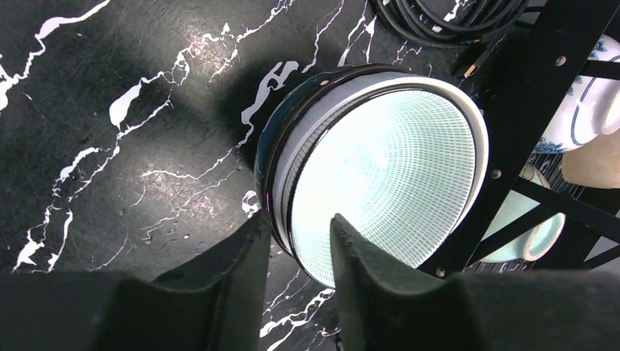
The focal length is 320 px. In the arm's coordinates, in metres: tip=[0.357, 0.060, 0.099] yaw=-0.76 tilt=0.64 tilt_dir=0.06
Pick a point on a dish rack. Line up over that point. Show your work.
Dish rack: pixel (573, 21)
Going straight down, the gripper lands at: (299, 216)
Offset right in the picture ≈ 0.246 m
Offset up in the picture ≈ 0.090 m
Picture right, in the arm's axes = (cos(yaw), sin(yaw)) = (cos(-0.76), sin(-0.76)) = (0.725, -0.689)
Picture up, in the arm's axes = (-sin(yaw), cos(yaw)) = (0.689, 0.725)
Move = offset right × picture right + offset up × picture up = 0.246 × (0.725, -0.689) + 0.090 × (0.689, 0.725) = (0.240, -0.104) m
Goal = tip + move = (0.357, 0.060) + (0.240, -0.104) = (0.597, -0.044) m
Length of the move = √(0.240² + (-0.104)²) = 0.262 m
Lined up before the move (within 0.02 m)? 0.262 ≥ 0.02, so no
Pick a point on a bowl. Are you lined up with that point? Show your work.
Bowl: pixel (586, 117)
Going straight down, the gripper lands at: (299, 216)
Offset right in the picture ≈ 0.262 m
Offset up in the picture ≈ 0.020 m
Picture right, in the arm's axes = (cos(yaw), sin(yaw)) = (cos(-0.76), sin(-0.76)) = (0.725, -0.689)
Picture up, in the arm's axes = (-sin(yaw), cos(yaw)) = (0.689, 0.725)
Move = offset right × picture right + offset up × picture up = 0.262 × (0.725, -0.689) + 0.020 × (0.689, 0.725) = (0.204, -0.166) m
Goal = tip + move = (0.357, 0.060) + (0.204, -0.166) = (0.561, -0.106) m
Length of the move = √(0.204² + (-0.166)²) = 0.263 m
Lined up (within 0.02 m)? 0.263 ≥ 0.02, so no
